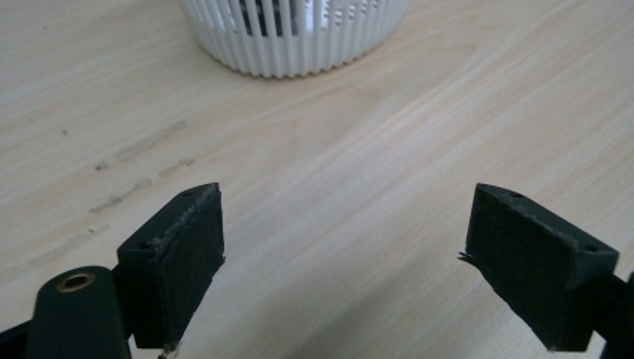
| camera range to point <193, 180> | 0.161 metres. |
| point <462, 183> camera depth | 0.159 metres. |
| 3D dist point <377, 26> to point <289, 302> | 0.158 metres. |
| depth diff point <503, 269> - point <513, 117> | -0.096 metres. |
